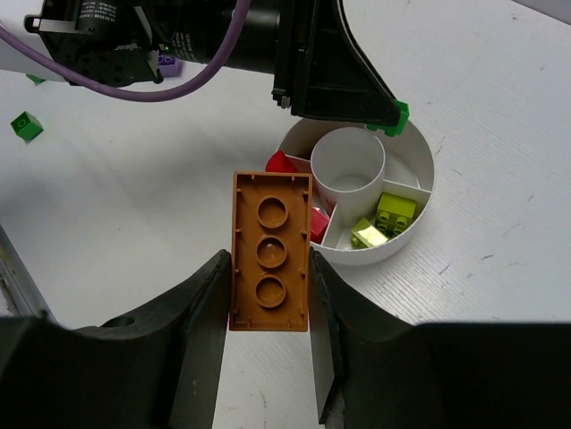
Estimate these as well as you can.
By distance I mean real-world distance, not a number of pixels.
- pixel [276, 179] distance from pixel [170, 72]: 46.0cm
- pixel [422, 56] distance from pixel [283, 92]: 27.8cm
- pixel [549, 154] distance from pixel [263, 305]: 39.0cm
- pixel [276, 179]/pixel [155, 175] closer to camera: pixel [276, 179]
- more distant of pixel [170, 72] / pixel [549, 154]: pixel [170, 72]
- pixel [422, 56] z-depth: 44.9cm
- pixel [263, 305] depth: 13.6cm
